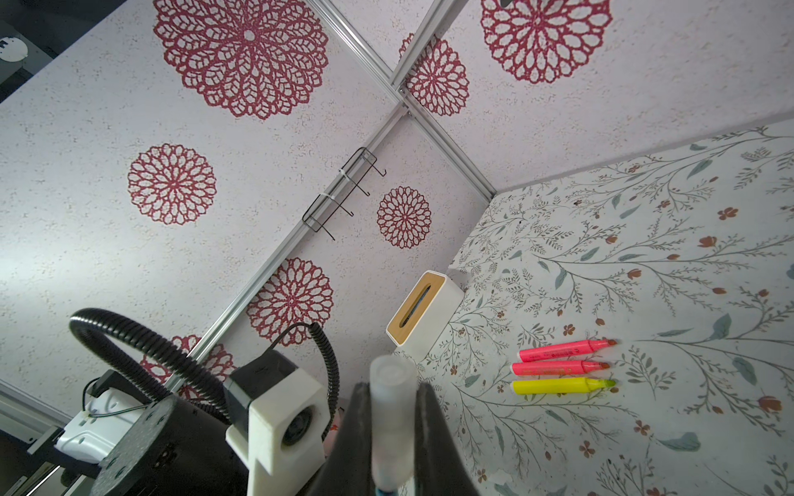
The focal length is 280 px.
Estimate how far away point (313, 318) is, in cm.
72.3
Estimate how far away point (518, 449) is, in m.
0.34
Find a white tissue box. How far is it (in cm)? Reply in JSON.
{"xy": [423, 311], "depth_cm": 59.7}
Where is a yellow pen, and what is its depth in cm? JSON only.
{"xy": [558, 387], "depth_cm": 33.3}
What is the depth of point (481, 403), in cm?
41.5
